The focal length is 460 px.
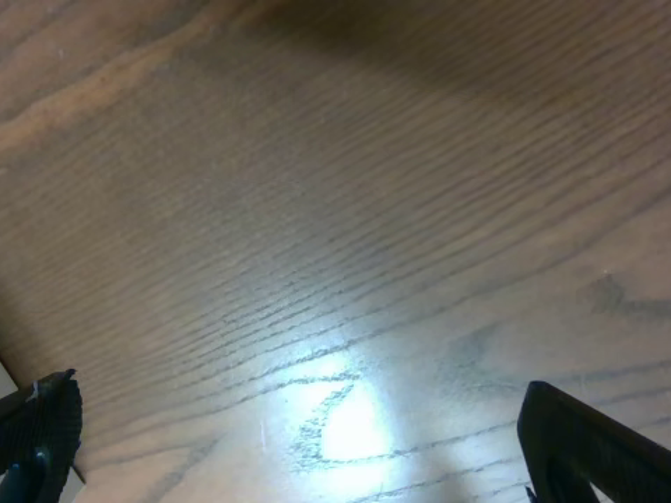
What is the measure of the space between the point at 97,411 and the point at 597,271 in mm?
276

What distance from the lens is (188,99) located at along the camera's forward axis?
211mm

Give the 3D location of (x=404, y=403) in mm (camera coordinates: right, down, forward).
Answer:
(36, 80, 244)

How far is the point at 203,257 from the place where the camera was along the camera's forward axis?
22.9 centimetres

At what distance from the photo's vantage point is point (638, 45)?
0.202m

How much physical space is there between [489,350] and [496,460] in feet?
0.211

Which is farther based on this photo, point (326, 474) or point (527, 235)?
point (326, 474)

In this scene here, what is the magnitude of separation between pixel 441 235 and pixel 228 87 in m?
0.123

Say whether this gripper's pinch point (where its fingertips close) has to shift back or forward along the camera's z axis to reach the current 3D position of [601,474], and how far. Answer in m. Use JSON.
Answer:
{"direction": "back", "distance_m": 0.020}

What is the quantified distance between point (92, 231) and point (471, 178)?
7.54 inches

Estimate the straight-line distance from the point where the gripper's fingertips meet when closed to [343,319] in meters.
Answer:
0.140

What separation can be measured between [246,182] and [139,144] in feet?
0.187

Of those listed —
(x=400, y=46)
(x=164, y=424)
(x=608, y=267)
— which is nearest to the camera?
(x=400, y=46)

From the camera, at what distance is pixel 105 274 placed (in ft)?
0.761

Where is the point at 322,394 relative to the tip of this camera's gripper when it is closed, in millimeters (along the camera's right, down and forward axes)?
(1, 43, 150)

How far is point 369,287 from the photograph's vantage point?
23.0 centimetres

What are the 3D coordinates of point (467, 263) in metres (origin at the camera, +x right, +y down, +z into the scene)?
(0.063, 0.006, 0.225)

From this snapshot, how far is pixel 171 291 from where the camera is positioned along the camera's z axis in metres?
0.233

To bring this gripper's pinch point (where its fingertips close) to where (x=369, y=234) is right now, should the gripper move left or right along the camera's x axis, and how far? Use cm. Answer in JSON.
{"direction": "right", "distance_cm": 2.5}

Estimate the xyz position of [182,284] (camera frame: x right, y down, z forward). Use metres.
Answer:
(-0.080, 0.017, 0.232)

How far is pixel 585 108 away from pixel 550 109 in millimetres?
15

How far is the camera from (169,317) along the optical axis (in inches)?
9.32

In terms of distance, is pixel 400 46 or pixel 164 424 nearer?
pixel 400 46

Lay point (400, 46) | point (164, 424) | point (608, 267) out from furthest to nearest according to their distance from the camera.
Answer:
1. point (164, 424)
2. point (608, 267)
3. point (400, 46)

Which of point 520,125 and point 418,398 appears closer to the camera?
point 520,125

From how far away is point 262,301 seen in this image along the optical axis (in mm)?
233

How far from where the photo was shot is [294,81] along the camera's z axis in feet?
0.684
